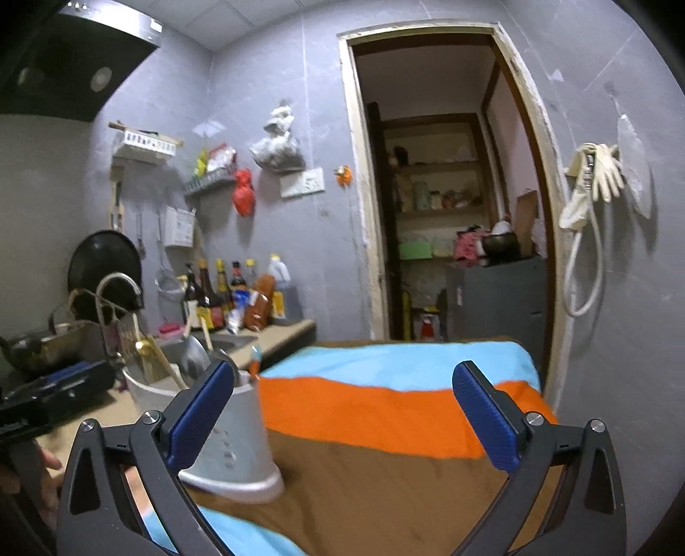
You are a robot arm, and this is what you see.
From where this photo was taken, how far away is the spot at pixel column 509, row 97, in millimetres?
Its depth is about 1003 mm.
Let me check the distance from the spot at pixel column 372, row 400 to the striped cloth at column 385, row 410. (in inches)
roughly 1.4 in
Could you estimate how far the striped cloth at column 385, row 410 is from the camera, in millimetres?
Depth: 344 mm.
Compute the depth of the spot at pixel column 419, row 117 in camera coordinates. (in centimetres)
Looks like 181.5 cm.
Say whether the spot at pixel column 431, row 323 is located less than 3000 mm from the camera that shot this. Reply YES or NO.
YES
